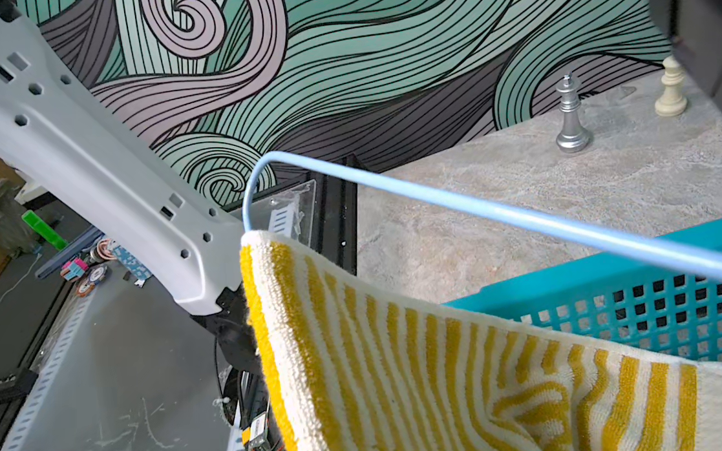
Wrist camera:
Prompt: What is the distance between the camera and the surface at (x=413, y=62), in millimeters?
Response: ~545 mm

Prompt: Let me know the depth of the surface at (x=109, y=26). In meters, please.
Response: ~0.505 m

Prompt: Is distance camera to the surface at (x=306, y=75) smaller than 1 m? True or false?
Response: true

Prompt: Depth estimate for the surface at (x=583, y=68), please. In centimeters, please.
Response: ~55.7 cm

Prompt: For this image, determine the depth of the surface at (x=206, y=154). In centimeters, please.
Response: ~62.0 cm

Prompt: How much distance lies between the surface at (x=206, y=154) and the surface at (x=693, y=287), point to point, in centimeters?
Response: ~56.2 cm

